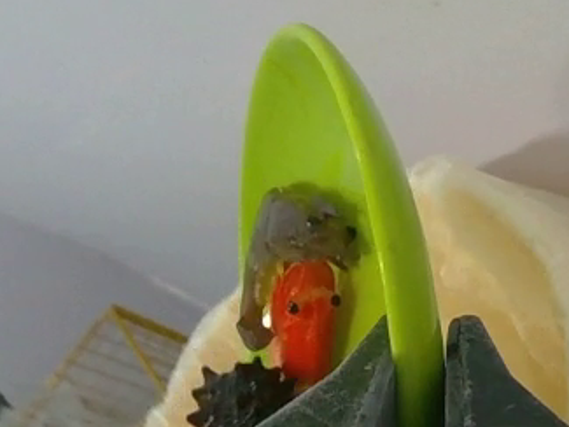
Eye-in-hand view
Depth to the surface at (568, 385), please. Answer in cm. about 19.0 centimeters
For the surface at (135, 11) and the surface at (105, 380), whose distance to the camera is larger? the surface at (105, 380)
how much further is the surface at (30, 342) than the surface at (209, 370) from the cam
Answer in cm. about 35.7 centimeters
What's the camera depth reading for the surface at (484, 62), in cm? about 28.2 centimeters
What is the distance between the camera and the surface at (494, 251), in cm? about 25.6 centimeters
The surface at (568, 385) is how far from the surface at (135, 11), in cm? about 24.5 centimeters
